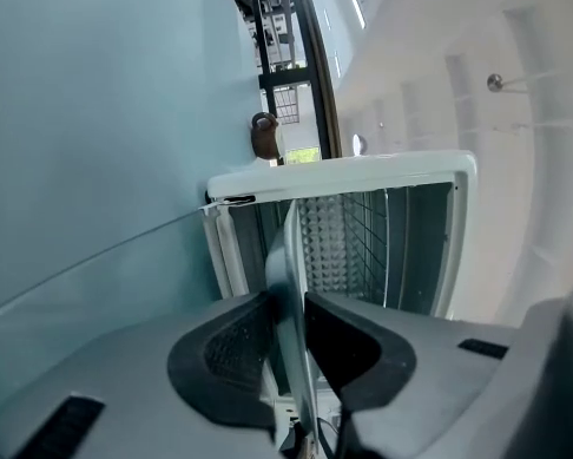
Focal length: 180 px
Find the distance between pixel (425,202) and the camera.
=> Depth: 17.1 cm.
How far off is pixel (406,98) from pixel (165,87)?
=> It comes to 455.2 cm.
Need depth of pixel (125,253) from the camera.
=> Maybe 8.4 cm.
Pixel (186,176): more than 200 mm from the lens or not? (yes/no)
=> no
